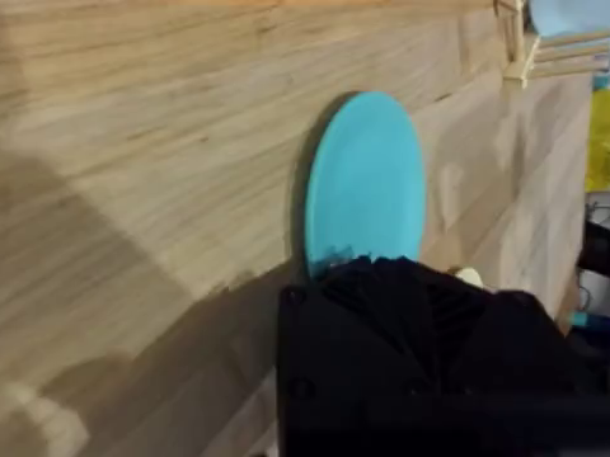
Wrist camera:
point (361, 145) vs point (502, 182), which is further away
Point (502, 182)

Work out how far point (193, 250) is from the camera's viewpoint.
14.6 cm

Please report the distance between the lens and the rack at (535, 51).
43.4 cm

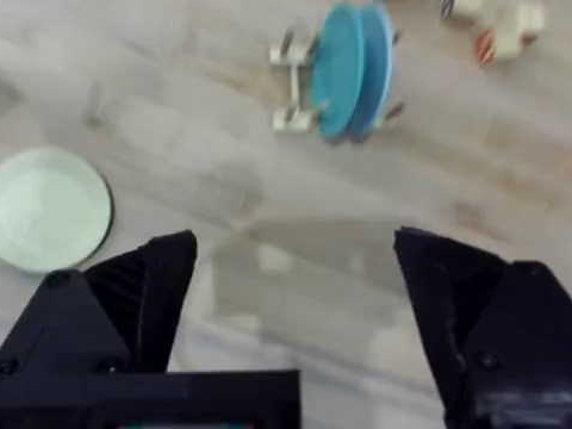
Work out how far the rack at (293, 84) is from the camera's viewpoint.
43.4 cm

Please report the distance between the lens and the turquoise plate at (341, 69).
38.1 cm

